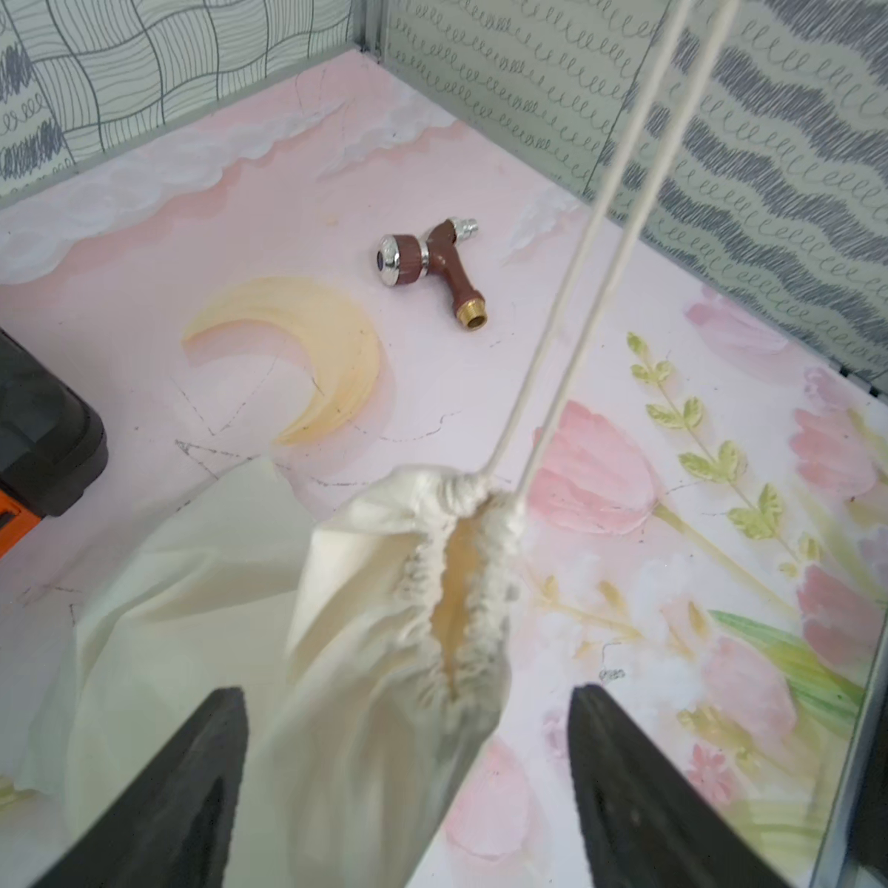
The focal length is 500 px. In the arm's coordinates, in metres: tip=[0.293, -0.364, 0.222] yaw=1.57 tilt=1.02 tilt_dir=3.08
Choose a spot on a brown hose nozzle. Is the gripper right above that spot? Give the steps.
Brown hose nozzle: at (433, 264)
Going straight down, the gripper lands at: (370, 741)
Gap right in the image ≈ 0.040 m
Gap up in the image ≈ 0.332 m
Image right, in the arm's axes = (cos(yaw), sin(yaw)) = (cos(1.57), sin(1.57)) = (0.001, 1.000)
Image up, in the arm's axes = (-sin(yaw), cos(yaw)) = (-1.000, 0.001)
Move = gap right × image right + gap up × image up = 0.040 × (0.001, 1.000) + 0.332 × (-1.000, 0.001) = (-0.332, 0.040) m
Goal = tip + move = (0.293, -0.364) + (-0.332, 0.040) = (-0.039, -0.324) m
Length of the move = √((-0.332)² + 0.040²) = 0.334 m
Lined up (within 0.02 m)? 0.334 ≥ 0.02, so no
